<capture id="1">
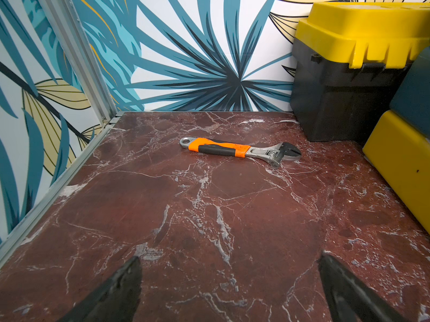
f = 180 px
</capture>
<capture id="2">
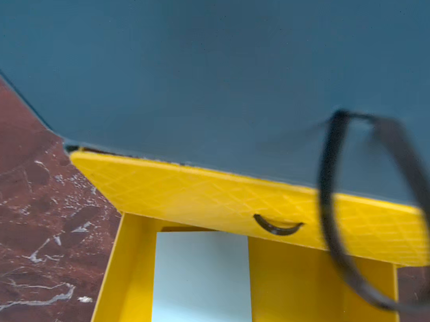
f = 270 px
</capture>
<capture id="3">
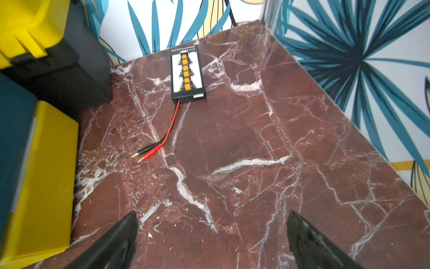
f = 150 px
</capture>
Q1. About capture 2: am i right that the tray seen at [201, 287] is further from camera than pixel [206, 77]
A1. yes

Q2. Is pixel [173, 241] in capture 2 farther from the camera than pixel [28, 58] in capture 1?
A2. no

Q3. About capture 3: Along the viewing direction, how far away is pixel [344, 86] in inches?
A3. 12.1

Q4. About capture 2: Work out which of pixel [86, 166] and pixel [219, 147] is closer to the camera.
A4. pixel [219, 147]

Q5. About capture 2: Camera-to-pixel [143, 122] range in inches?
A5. 3.2

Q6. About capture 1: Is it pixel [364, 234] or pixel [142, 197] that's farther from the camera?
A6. pixel [142, 197]

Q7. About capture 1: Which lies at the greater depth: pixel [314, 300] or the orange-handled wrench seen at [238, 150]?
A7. orange-handled wrench seen at [238, 150]

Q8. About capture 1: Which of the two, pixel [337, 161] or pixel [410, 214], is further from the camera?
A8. pixel [337, 161]

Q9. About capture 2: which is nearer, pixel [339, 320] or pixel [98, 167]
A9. pixel [98, 167]

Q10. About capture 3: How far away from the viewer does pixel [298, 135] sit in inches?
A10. 10.3

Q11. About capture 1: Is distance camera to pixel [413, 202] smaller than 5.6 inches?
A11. no

